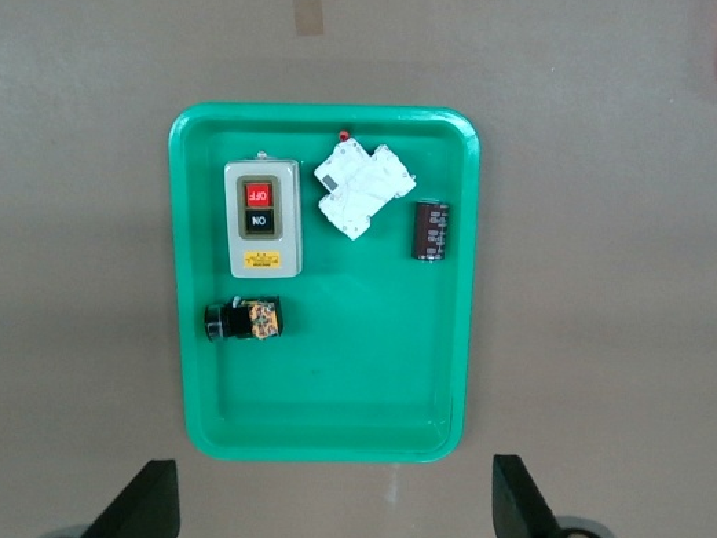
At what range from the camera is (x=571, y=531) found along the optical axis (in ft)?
0.357

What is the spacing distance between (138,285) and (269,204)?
0.166 metres

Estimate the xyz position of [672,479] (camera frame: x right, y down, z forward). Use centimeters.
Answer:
(33.0, 22.2, 55.0)

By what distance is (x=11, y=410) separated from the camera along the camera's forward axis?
0.539 meters

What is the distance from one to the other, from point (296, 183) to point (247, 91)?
97 mm

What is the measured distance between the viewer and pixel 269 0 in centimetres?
44.6

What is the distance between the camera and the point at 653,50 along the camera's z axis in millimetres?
452

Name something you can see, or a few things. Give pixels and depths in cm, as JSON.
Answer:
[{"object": "green tray", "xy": [339, 383], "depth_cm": 52.8}]

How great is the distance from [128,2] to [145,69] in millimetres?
55

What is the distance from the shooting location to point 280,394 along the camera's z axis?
532 millimetres

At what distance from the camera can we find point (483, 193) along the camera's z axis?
48.3cm

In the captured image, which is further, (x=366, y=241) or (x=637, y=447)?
(x=637, y=447)

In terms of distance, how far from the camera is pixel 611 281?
50.1cm

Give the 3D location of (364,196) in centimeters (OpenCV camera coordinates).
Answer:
(0.5, -6.1, 45.0)

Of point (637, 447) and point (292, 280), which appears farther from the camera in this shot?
point (637, 447)

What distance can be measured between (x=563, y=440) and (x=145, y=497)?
19.76 inches

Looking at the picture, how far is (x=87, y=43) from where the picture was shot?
17.96 inches
